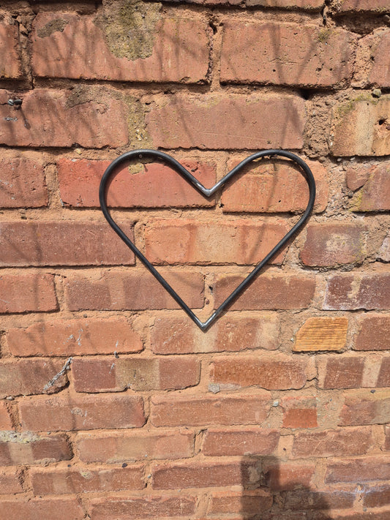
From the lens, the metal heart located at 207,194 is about fifty-three centimetres away.
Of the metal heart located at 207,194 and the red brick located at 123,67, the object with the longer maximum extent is the metal heart.
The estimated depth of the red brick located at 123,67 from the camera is forty-nine centimetres.
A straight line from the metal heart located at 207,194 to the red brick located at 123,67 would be twenty centimetres long.
